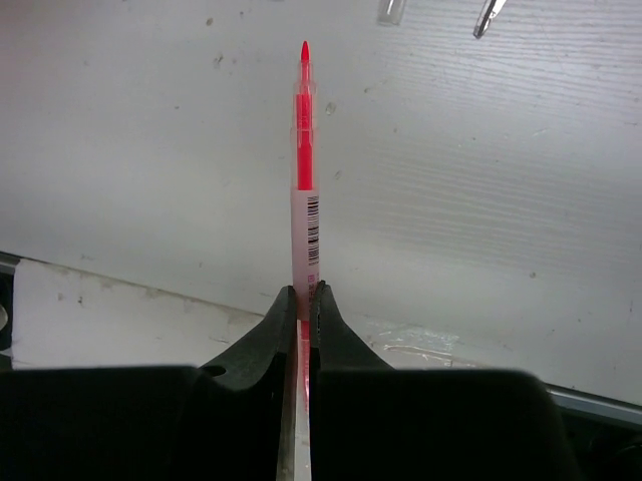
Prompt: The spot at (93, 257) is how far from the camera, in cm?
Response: 32.7 centimetres

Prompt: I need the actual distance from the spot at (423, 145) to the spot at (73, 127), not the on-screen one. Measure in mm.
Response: 272 millimetres

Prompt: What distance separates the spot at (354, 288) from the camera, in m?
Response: 0.292 metres

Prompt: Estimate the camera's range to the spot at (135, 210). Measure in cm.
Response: 31.4 centimetres

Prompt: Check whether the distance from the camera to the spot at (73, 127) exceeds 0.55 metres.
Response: No

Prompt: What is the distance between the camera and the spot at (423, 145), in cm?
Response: 26.9 centimetres

